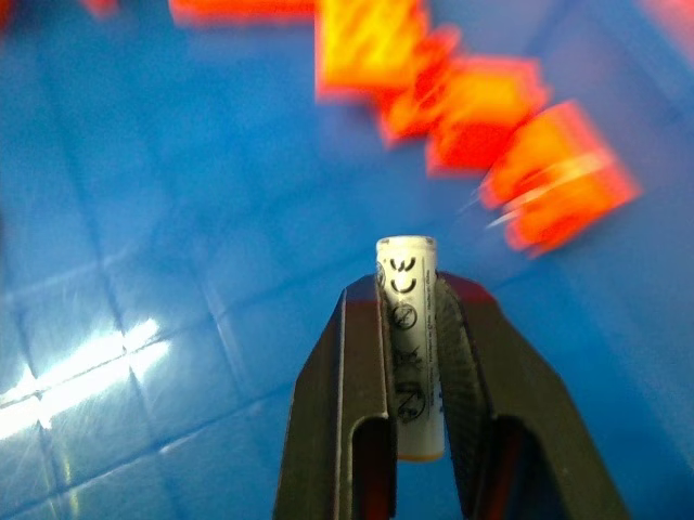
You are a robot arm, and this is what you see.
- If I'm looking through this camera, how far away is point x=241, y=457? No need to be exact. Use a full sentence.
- Seen from the camera, point x=241, y=457 lies at a depth of 115 millimeters.
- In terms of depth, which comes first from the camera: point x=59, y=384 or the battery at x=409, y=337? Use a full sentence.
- Of the two, point x=59, y=384 and the battery at x=409, y=337, the one nearest the camera is the battery at x=409, y=337.
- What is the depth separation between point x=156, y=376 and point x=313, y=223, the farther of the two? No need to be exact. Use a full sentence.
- With point x=156, y=376 set to zero depth, point x=313, y=223 sits at 20 millimeters.
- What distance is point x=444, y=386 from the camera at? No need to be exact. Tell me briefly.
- The depth of point x=444, y=386 is 82 millimeters.
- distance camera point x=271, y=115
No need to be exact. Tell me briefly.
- The z-distance from the camera to point x=271, y=115 is 156 millimeters.
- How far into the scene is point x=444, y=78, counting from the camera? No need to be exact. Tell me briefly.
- The photo places point x=444, y=78 at a depth of 146 millimeters.
